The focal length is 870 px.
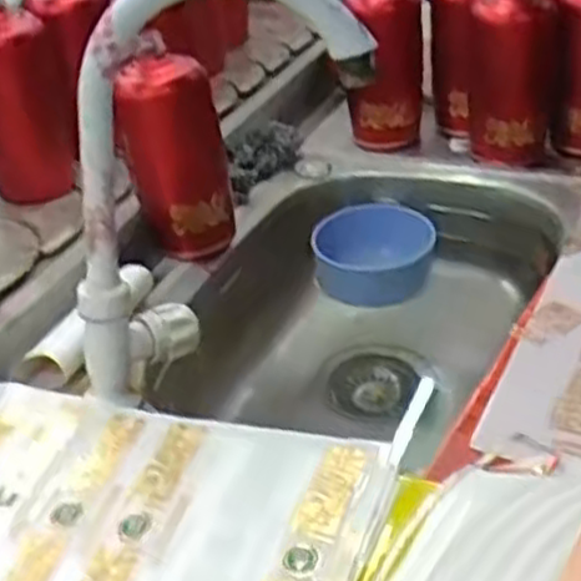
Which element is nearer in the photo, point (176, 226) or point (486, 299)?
point (176, 226)

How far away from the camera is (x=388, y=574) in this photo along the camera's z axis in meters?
0.464

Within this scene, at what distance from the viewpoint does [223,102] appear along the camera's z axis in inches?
41.28

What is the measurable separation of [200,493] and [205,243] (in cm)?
29.6

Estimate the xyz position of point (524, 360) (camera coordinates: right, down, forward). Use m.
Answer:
(0.167, 0.050, 0.613)

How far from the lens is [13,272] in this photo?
2.421 feet

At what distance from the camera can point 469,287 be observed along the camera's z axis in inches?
33.74

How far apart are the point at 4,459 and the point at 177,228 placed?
0.881 ft

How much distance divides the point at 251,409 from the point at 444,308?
0.214m

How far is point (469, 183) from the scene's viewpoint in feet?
2.953

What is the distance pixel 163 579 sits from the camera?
486 mm

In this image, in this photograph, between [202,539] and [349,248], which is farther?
[349,248]

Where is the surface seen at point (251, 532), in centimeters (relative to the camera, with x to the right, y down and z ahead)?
(-2.3, 14.2, 50.4)

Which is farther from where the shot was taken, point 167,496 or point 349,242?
point 349,242

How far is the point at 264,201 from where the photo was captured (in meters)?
0.889

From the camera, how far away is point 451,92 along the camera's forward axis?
37.21 inches

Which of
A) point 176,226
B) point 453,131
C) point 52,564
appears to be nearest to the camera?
point 52,564

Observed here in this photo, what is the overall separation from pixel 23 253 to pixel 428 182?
1.373ft

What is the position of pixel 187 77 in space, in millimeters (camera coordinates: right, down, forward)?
(-84, -175, 723)

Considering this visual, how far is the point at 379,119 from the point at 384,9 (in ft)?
0.375

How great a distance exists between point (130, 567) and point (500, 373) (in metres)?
0.281

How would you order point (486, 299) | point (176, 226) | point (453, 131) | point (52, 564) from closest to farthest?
point (52, 564)
point (176, 226)
point (486, 299)
point (453, 131)

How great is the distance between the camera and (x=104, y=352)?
0.603 metres
